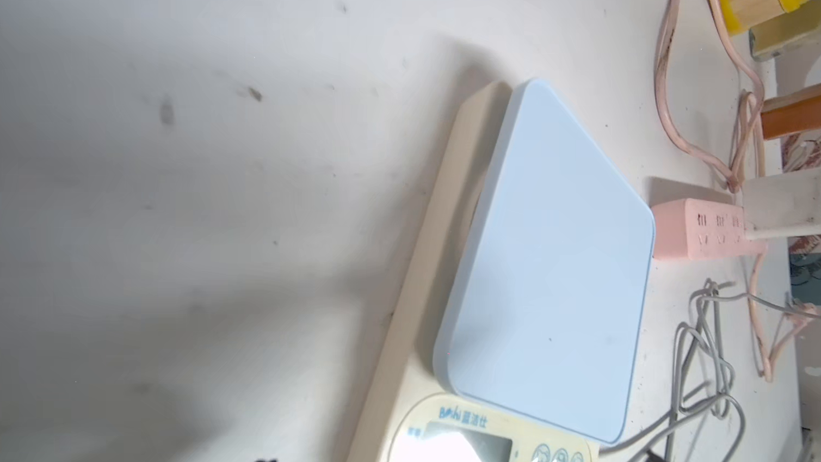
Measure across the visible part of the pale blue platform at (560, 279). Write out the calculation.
Physical size ≈ 12.2 cm
Edge pixels: (520, 414), (600, 150)
Apparent size = √((600 − 520)² + (414 − 150)²) = 276 px
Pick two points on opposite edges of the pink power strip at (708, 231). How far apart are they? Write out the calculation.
Physical size ≈ 4.3 cm
Edge pixels: (707, 201), (709, 259)
Apparent size = √((709 − 707)² + (259 − 201)²) = 58 px
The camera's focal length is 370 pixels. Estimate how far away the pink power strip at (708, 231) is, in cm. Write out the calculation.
Depth = focal length × physical size / apparent size = 370 × 4.3 / 58 = 27.4 cm
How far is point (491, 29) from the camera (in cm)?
18.4
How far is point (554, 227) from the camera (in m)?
0.15
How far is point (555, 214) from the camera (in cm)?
15.5
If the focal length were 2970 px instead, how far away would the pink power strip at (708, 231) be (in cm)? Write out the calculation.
Depth = focal length × physical size / apparent size = 2970 × 4.3 / 58 = 220.2 cm
